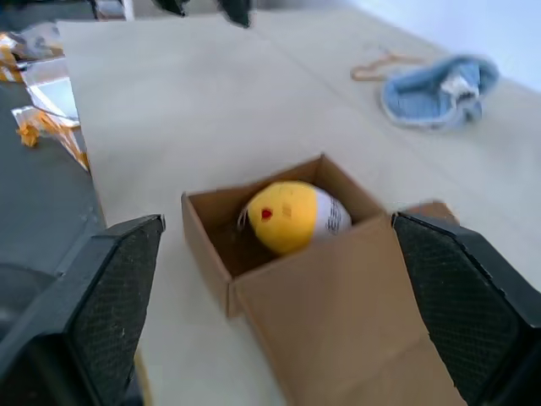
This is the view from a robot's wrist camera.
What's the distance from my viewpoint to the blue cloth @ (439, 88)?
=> Roughly 50.4 cm.
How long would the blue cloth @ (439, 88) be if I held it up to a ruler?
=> Roughly 17.2 cm.
